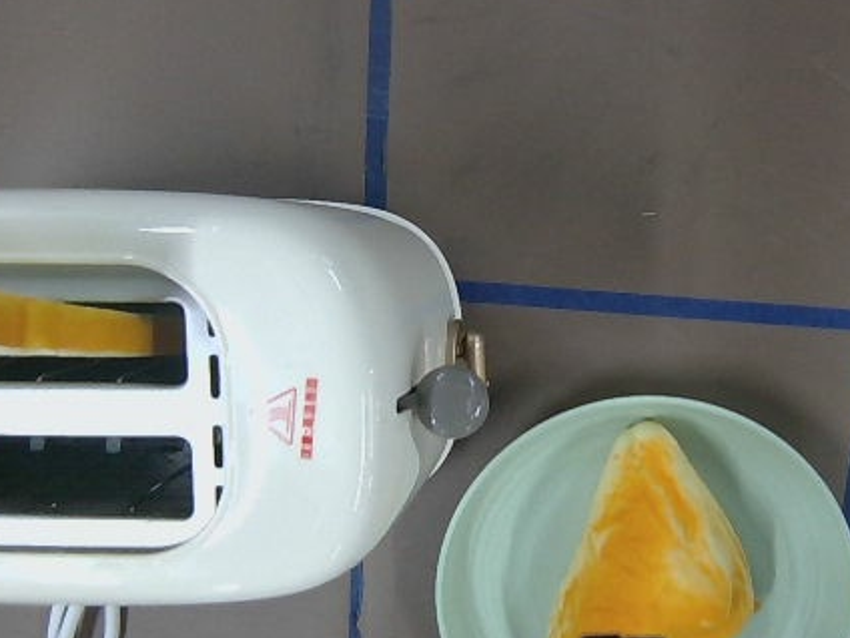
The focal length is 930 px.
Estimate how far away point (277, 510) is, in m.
0.285
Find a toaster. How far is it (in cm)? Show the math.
Position in the image: (231, 466)
Edge pixels: (197, 195), (197, 602)
Apparent size = 602 - 195 = 407 px
Real size ≈ 12.8 cm
Depth = focal length · real size / apparent size = 930 · 12.8 / 407 = 29.2 cm
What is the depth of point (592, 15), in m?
0.416
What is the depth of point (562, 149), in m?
0.428
